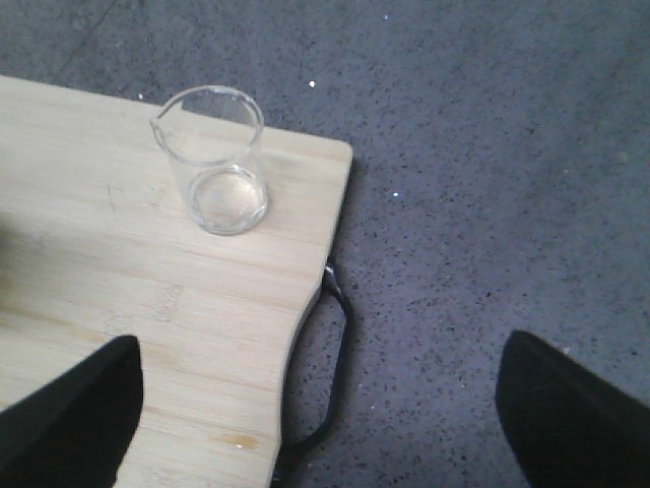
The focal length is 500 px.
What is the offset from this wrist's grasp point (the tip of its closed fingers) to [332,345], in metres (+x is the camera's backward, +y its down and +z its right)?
(-0.133, 0.024, 0.001)

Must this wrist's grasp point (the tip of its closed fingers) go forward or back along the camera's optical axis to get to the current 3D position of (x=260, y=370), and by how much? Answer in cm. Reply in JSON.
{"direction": "forward", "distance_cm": 10.6}

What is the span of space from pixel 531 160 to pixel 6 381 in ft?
1.034

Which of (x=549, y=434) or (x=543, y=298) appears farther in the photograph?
(x=543, y=298)

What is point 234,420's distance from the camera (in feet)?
0.693

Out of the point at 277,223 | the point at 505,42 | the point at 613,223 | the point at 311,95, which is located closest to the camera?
the point at 277,223

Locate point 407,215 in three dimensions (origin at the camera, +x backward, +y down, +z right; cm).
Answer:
(-29.8, -1.1, 4.7)

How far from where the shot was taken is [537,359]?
101 mm

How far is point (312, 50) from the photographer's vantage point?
0.382 metres

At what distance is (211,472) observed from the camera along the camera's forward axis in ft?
0.656

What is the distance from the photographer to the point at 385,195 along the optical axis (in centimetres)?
30.6

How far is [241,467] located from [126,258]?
4.62 inches

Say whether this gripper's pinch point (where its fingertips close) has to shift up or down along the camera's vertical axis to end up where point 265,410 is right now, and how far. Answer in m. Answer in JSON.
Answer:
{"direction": "down", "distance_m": 0.044}

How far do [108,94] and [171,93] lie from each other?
4.2cm

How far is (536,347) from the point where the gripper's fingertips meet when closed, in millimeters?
45

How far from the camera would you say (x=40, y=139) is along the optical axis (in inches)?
11.60

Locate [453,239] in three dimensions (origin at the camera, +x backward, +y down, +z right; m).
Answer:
(-0.290, 0.003, 0.073)

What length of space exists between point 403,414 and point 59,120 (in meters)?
0.260

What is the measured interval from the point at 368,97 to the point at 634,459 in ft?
1.021

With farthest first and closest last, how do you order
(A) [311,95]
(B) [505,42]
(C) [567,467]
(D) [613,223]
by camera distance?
(B) [505,42] > (A) [311,95] > (D) [613,223] > (C) [567,467]

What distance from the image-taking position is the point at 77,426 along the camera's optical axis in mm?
88

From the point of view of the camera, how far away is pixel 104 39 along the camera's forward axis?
0.376 meters

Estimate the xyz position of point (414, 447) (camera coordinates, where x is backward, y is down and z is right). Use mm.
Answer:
(-225, 96, 39)

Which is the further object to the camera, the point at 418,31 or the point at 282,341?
the point at 418,31

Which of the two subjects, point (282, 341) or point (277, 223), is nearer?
point (282, 341)

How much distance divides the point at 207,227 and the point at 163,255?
2.6 cm

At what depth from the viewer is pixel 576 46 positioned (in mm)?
400
